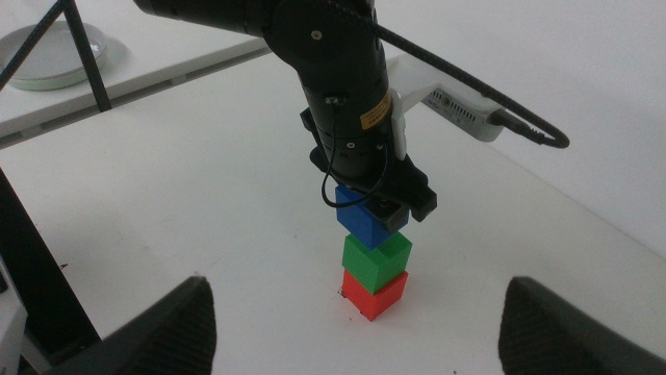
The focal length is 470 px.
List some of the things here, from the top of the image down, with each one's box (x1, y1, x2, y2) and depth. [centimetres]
1. white plate: [0, 21, 107, 91], 79.5 cm
2. green cube: [342, 232, 412, 295], 46.0 cm
3. red cube: [341, 270, 408, 321], 51.2 cm

